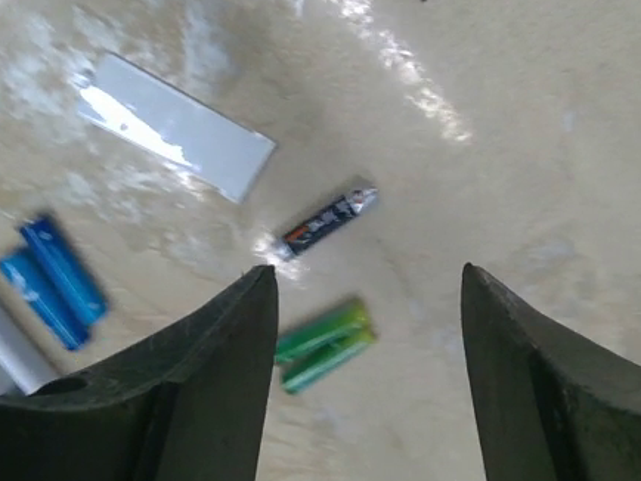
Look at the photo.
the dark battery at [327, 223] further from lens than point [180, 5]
Yes.
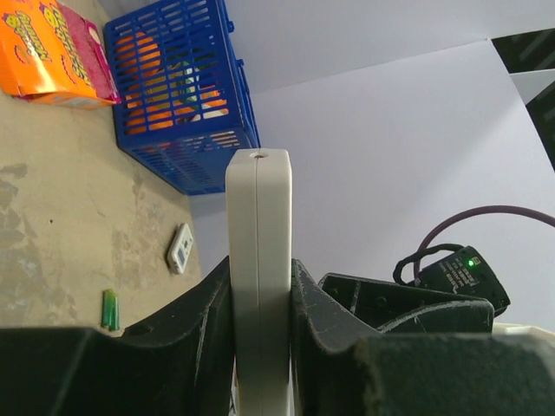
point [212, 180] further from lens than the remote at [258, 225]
Yes.
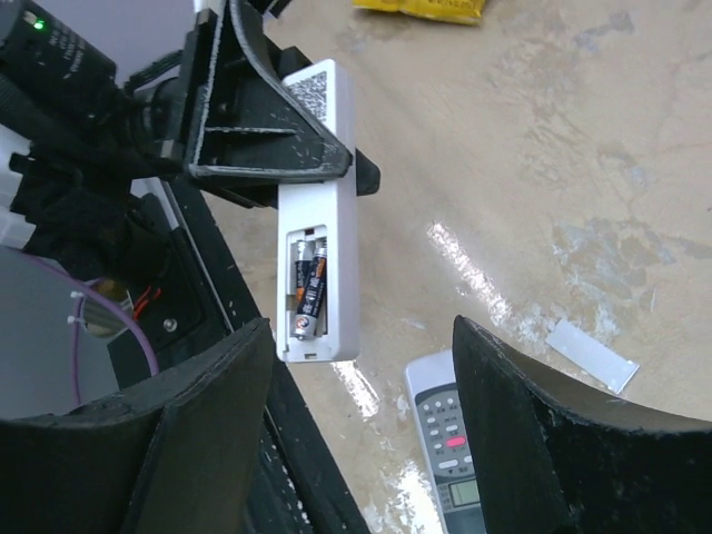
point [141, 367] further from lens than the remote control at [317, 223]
Yes.
